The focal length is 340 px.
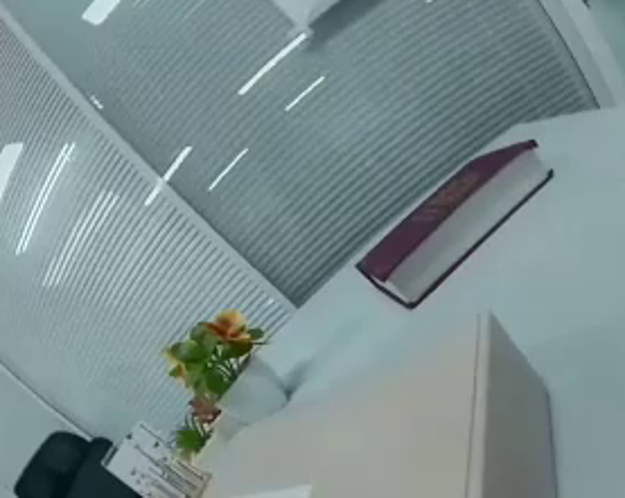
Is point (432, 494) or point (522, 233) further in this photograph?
point (522, 233)

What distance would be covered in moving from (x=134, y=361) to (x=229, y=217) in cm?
62.8

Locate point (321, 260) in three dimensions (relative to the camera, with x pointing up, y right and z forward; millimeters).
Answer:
(-31, 25, 1016)

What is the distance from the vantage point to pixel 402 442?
0.091m

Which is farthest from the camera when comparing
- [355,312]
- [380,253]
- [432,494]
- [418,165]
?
[418,165]

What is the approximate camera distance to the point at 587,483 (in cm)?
7.1

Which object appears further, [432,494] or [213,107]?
[213,107]

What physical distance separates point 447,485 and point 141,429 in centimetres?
50.5

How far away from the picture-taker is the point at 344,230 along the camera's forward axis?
0.986 metres

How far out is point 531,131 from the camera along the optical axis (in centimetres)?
53.6

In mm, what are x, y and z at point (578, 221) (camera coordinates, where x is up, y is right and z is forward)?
(34, 190, 211)

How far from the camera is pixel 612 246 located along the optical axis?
16.0 centimetres

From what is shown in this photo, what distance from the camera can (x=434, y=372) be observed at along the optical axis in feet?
0.348

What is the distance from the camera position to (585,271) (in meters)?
0.163

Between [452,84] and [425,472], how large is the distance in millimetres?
975

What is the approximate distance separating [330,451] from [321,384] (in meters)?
0.242

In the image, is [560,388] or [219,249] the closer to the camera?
[560,388]

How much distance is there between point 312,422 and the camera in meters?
0.153

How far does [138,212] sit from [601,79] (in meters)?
1.336

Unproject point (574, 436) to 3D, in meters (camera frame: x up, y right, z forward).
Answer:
(-0.068, 0.099, 0.091)

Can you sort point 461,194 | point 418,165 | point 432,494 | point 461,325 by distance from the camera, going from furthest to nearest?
point 418,165, point 461,194, point 461,325, point 432,494

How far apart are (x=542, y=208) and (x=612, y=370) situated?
0.212 m

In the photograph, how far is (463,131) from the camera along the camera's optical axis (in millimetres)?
877
